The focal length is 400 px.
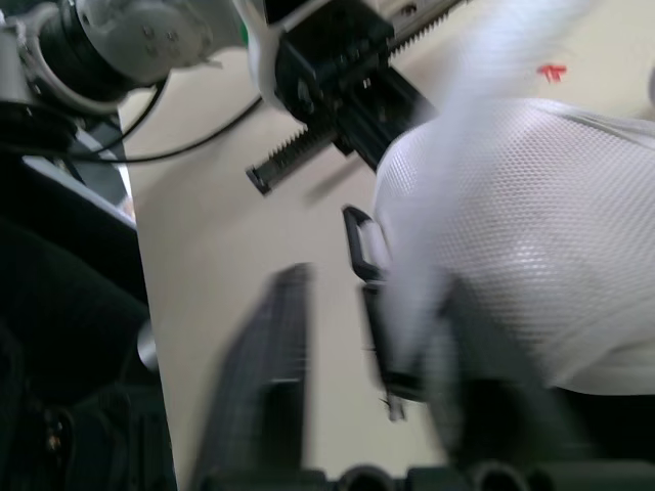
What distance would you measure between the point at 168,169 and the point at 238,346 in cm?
30.1

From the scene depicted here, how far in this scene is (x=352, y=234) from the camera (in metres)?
0.11

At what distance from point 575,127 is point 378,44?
73 mm

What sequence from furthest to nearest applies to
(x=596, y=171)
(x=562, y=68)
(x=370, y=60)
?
(x=562, y=68), (x=370, y=60), (x=596, y=171)

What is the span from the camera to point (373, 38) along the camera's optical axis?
141 mm

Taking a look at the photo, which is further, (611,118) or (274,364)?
(611,118)

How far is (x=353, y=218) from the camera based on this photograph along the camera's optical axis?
118 mm

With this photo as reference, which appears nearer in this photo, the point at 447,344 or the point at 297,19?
the point at 447,344

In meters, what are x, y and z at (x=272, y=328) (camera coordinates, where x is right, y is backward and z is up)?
(-0.010, -0.074, -0.015)

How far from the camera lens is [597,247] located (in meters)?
0.09

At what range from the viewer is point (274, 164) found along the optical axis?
0.18 meters

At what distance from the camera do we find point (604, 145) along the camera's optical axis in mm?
100

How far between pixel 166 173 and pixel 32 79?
4.46 inches

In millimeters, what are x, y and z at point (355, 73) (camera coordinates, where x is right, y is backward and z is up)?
(10, -148, 65)

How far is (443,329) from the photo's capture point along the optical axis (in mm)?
75

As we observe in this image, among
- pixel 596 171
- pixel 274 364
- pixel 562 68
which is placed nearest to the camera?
pixel 274 364

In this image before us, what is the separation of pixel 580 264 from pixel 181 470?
0.698 ft

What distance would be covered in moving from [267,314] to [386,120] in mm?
103

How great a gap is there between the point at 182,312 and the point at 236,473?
8.57 inches

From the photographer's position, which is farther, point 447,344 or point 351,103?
point 351,103

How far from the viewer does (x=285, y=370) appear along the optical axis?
0.214 ft

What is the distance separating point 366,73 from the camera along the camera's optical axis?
0.15 metres

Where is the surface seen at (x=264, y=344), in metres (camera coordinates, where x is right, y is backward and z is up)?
(-0.011, -0.070, -0.017)
